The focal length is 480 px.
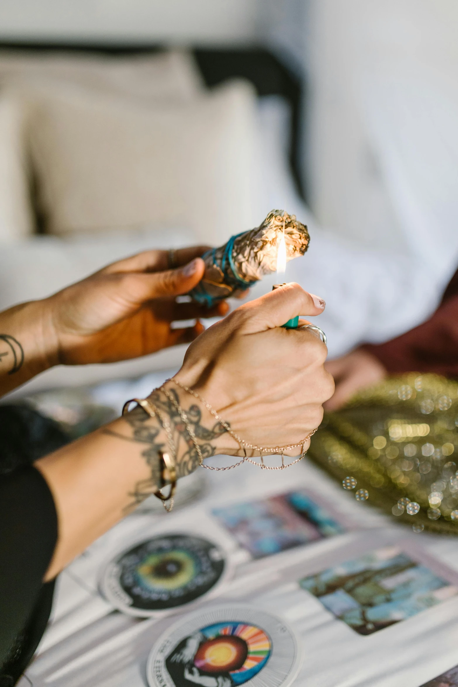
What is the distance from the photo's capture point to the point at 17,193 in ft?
4.04

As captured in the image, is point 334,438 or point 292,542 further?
point 334,438

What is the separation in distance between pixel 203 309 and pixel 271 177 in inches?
56.9

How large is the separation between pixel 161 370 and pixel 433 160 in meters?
1.22

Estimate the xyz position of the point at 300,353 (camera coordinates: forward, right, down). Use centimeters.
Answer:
(46, 7, 1)

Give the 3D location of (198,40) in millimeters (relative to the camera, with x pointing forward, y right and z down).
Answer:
(2010, -126, -1272)

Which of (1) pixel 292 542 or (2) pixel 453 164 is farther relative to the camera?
(2) pixel 453 164

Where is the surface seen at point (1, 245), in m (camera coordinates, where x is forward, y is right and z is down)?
(1.01, -0.48, -0.21)

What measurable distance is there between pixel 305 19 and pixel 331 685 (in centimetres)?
240

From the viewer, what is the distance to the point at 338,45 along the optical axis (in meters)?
1.95

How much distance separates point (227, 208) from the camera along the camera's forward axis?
1313mm

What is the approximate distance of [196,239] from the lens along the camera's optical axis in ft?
4.06

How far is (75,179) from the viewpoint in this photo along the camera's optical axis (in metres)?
1.23

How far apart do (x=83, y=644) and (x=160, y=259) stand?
1.67ft

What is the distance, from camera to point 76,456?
423 millimetres

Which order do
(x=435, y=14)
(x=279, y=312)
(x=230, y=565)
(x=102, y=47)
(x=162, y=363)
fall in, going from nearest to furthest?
(x=279, y=312), (x=230, y=565), (x=162, y=363), (x=435, y=14), (x=102, y=47)

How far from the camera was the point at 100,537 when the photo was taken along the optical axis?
0.67m

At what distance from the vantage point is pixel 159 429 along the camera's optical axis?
44 cm

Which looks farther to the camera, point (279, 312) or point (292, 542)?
point (292, 542)

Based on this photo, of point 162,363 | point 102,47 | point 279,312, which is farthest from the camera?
point 102,47

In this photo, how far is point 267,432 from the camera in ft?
1.58

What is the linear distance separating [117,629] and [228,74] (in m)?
2.07

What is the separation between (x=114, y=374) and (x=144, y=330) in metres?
0.31
